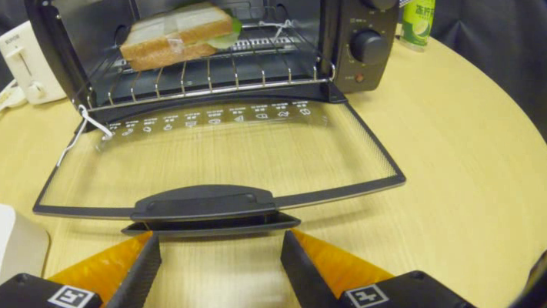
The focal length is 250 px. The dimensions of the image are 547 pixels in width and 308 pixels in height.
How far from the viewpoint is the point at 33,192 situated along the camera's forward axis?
0.158 metres

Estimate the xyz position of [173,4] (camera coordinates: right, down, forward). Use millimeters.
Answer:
(-140, -265, 299)

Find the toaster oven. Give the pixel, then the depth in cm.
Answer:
(215, 24), 17.7 cm

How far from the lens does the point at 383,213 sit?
0.543 ft

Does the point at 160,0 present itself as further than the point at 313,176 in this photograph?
Yes

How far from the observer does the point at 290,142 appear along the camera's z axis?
0.689 ft

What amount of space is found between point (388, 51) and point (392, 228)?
17.8 cm

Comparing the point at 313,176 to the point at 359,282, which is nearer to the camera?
the point at 359,282

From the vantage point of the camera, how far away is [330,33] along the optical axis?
7.55 inches

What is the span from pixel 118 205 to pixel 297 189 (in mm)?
133

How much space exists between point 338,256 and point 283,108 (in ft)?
0.555

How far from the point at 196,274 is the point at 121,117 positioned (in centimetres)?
18.4

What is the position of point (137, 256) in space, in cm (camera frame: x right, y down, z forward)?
(-6.7, 6.2, 10.6)

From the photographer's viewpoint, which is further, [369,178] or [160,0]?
[160,0]

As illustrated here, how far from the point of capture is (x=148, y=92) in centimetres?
21.0

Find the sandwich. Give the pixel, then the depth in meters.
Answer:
(176, 41), 0.176 meters

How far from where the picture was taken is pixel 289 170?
0.620 ft

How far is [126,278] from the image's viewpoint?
0.084 metres

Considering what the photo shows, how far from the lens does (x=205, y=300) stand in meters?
0.119
